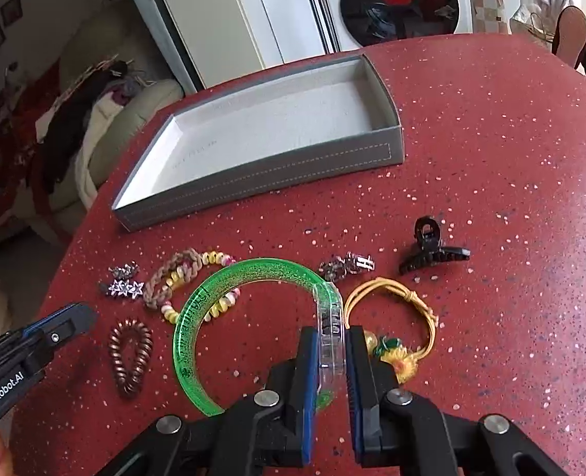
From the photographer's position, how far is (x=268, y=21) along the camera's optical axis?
1171mm

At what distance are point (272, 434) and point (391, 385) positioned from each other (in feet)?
0.112

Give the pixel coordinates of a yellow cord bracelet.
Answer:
[392,317]

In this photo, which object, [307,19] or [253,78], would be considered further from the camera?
[307,19]

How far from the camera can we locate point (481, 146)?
0.772 feet

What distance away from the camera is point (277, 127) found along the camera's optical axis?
13.80 inches

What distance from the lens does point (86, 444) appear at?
0.569 feet

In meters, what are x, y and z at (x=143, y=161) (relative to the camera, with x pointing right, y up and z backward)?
(-0.192, 0.099, -0.367)

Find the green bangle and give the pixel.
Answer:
(213, 297)

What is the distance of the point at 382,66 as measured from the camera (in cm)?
40.3

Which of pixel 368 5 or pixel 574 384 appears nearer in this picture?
pixel 574 384

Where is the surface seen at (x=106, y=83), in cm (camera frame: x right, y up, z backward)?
(-79.2, 64.7, -104.7)

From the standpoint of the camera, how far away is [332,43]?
1.039 metres

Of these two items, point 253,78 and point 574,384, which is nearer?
point 574,384

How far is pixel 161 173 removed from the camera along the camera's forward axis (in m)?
0.383

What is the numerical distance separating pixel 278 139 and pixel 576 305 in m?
0.305

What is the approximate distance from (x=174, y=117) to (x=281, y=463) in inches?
18.79

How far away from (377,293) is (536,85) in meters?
0.351

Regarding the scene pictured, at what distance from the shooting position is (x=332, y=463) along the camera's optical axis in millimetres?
128
